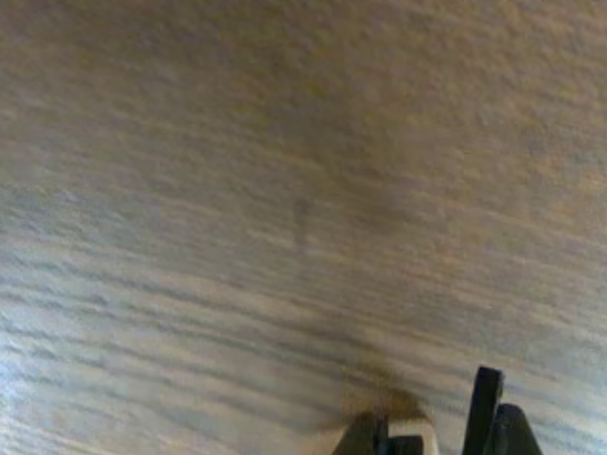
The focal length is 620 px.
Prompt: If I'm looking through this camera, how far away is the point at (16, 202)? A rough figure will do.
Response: 15cm.

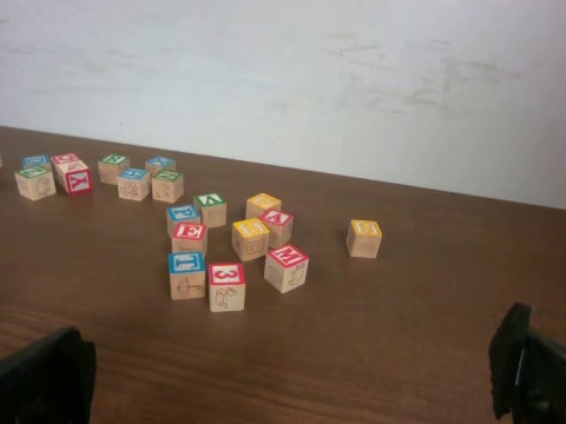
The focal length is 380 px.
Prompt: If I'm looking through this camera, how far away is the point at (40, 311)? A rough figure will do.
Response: 31cm.

